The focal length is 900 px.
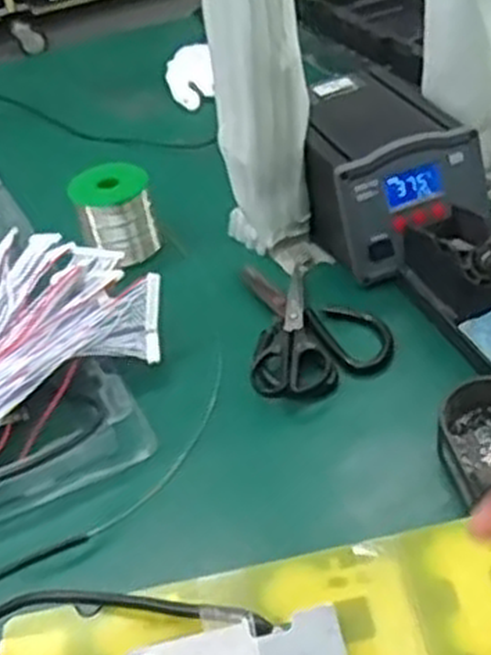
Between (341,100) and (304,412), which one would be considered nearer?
(304,412)

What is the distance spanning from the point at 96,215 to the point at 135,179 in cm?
4.9

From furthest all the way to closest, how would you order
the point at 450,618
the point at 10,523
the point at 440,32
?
the point at 440,32 > the point at 10,523 > the point at 450,618

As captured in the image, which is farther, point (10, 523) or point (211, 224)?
point (211, 224)

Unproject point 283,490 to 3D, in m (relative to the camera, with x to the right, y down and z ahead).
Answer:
(0.026, 0.111, 0.607)

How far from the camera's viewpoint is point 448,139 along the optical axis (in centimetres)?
71.7

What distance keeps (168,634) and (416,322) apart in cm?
40.5

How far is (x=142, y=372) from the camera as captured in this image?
0.69 metres

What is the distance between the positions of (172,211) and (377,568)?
58.8 cm

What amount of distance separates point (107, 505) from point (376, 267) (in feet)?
0.96

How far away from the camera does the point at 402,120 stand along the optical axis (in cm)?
76.6

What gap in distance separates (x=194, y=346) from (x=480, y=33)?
1.187 ft

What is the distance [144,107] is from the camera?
105.8 centimetres

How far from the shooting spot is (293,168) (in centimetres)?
75.0

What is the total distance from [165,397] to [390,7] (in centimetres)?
77.4

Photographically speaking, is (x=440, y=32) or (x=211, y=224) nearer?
(x=440, y=32)

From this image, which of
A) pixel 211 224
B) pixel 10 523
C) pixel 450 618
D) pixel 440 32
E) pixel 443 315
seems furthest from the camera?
pixel 211 224

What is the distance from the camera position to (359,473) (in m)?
0.61

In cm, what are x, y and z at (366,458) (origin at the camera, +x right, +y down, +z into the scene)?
(8.4, 9.1, 61.3)

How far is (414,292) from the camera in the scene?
0.71 meters

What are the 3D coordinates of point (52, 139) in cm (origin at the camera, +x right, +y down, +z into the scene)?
(-21.8, -21.4, 104.7)

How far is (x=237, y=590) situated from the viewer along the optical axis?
0.36 m

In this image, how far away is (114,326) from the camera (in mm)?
683
